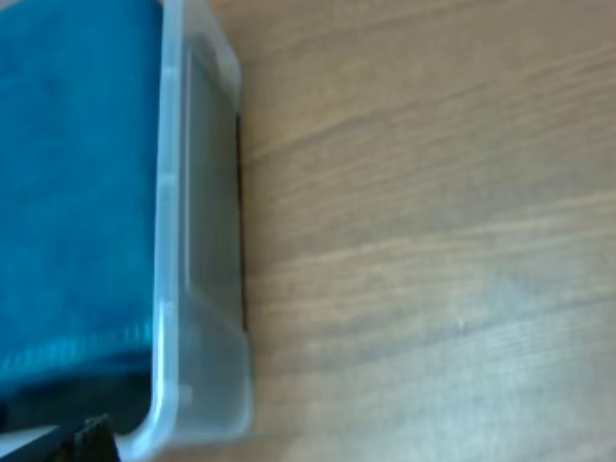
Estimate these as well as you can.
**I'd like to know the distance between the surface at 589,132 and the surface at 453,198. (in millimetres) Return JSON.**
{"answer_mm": 113}

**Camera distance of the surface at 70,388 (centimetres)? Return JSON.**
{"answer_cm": 38.5}

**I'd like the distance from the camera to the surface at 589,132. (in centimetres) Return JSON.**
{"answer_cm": 40.1}

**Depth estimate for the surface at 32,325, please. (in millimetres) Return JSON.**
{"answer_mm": 371}

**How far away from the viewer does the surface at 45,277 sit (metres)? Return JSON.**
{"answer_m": 0.372}

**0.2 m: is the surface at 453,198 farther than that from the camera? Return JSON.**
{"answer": true}

